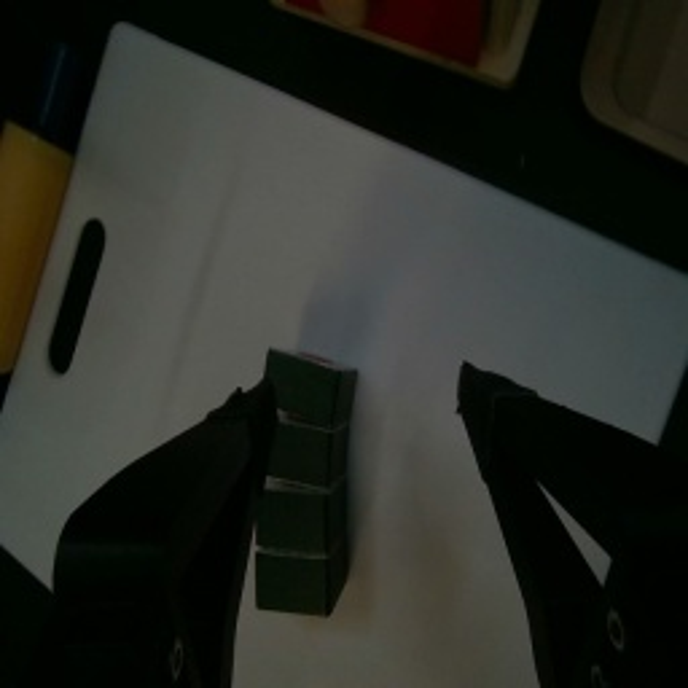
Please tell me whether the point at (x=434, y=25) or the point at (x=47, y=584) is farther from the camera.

point at (x=47, y=584)

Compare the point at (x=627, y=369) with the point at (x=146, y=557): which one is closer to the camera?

point at (x=146, y=557)

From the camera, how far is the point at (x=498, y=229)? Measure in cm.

21.4

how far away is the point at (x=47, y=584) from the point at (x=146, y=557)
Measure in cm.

27.4

